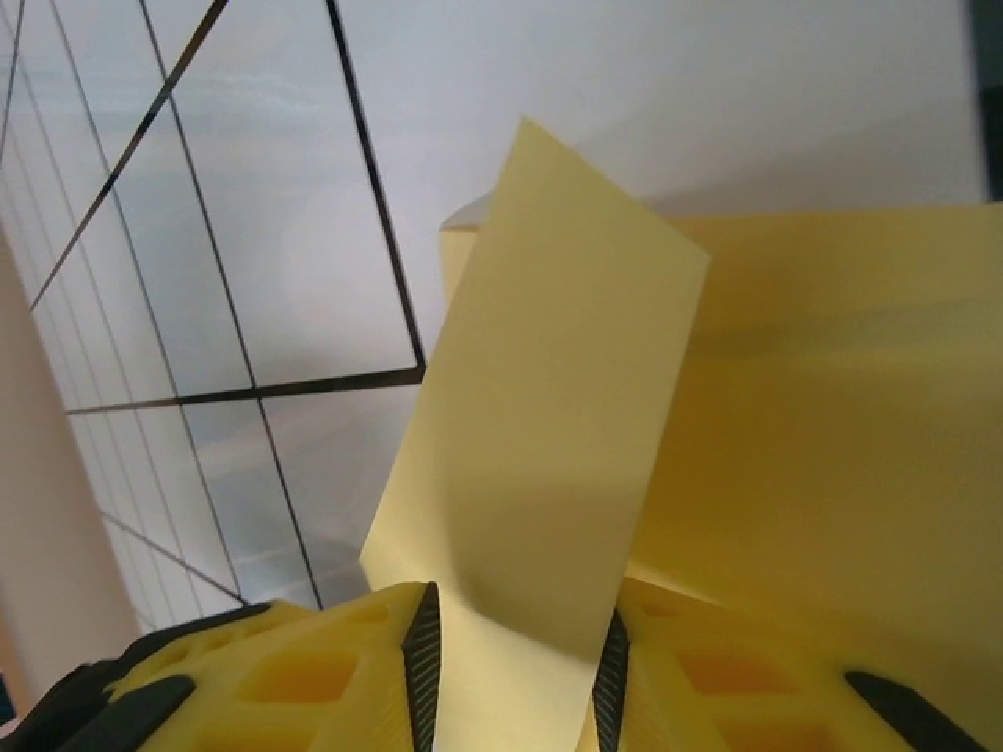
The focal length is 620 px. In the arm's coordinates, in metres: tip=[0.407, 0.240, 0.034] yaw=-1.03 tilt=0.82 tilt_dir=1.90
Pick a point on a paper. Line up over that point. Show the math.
Paper: pixel (517, 489)
Where the gripper would land: (514, 611)
Error right in the picture ≈ 0.001 m
Error up in the picture ≈ 0.021 m
Picture right, in the arm's axes = (cos(yaw), sin(yaw)) = (cos(-1.03), sin(-1.03)) = (0.515, -0.857)
Picture up, in the arm's axes = (-sin(yaw), cos(yaw)) = (0.857, 0.515)
Move = error right * picture right + error up * picture up = 0.001 * (0.515, -0.857) + 0.021 * (0.857, 0.515) = (0.019, 0.010) m
Goal = tip + move = (0.407, 0.240) + (0.019, 0.010) = (0.426, 0.250) m
Length of the move = sqrt(0.019^2 + 0.010^2) = 0.021 m
Lined up to begin with (within 0.02 m)? 0.021 >= 0.02, so no
